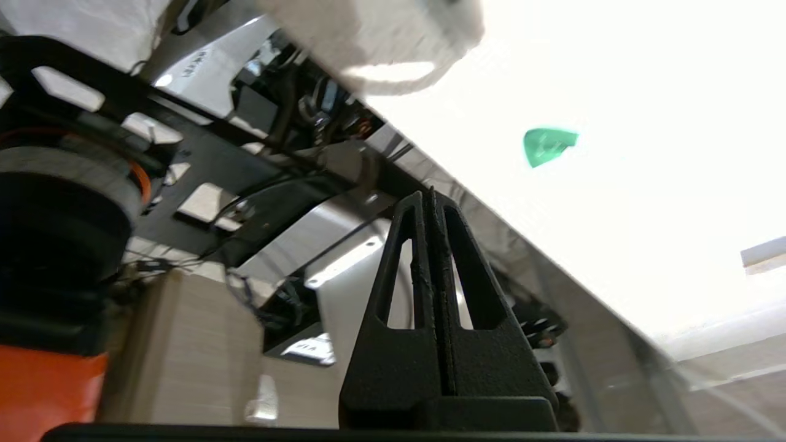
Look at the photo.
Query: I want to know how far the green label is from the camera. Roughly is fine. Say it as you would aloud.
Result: Twenty-three centimetres
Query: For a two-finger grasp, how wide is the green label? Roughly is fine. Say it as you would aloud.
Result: Three centimetres
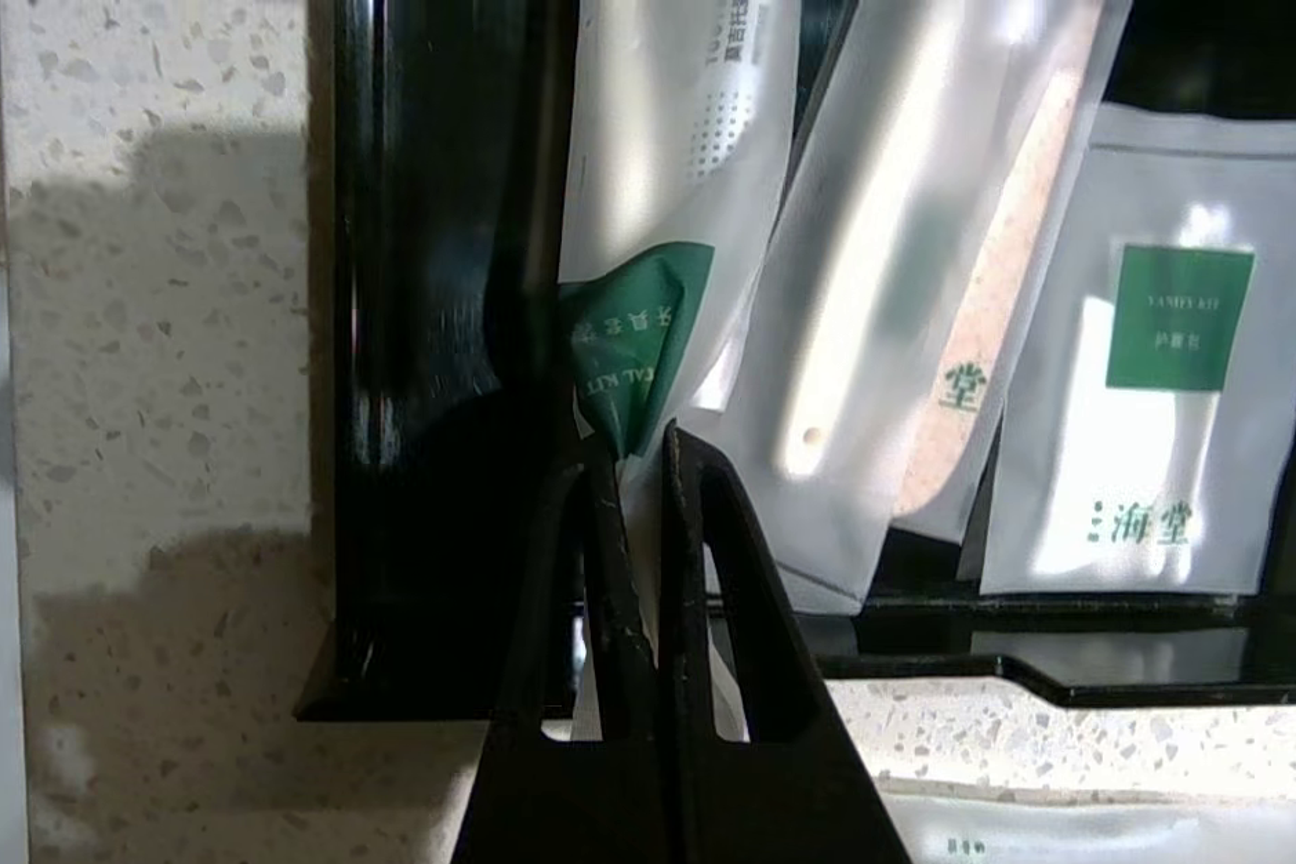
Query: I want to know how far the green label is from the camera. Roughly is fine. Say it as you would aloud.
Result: Fifteen centimetres
